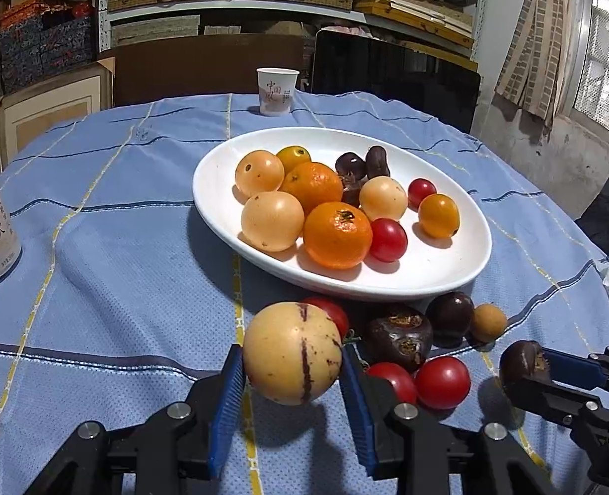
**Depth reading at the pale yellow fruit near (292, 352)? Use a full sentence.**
The distance between the camera and the pale yellow fruit near (292, 352) comes out to 9.8 centimetres.

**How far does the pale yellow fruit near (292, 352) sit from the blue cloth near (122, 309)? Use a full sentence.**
A string stretched from the blue cloth near (122, 309) to the pale yellow fruit near (292, 352) would measure 11.9 centimetres.

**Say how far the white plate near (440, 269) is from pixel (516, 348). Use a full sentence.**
The distance of the white plate near (440, 269) from pixel (516, 348) is about 9.5 centimetres.

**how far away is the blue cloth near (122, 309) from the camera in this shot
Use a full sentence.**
The scene depth at the blue cloth near (122, 309) is 15.6 centimetres.

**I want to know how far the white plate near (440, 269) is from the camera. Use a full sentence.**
The distance between the lens and the white plate near (440, 269) is 21.9 centimetres.

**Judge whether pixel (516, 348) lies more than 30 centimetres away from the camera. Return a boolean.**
false

